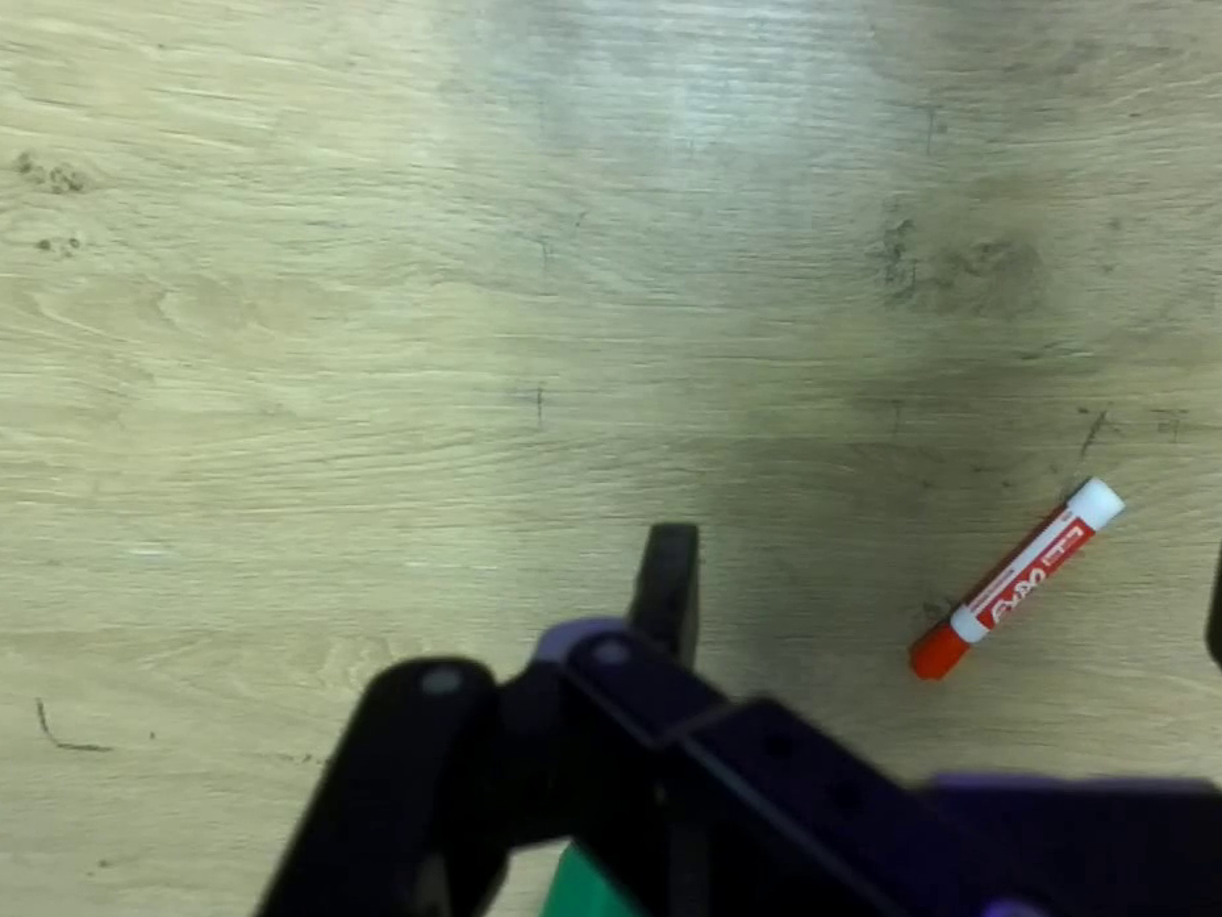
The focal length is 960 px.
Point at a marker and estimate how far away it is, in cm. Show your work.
Pixel: (1091, 508)
Edges: (915, 671), (1111, 489)
Size in the image = √((1111 − 915)² + (671 − 489)²) = 267 px
True size ≈ 12.1 cm
Distance = focal length × true size / size in the image = 960 × 12.1 / 267 = 43.5 cm
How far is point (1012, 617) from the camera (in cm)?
45.0
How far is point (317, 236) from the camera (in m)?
0.38
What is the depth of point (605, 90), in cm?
36.7
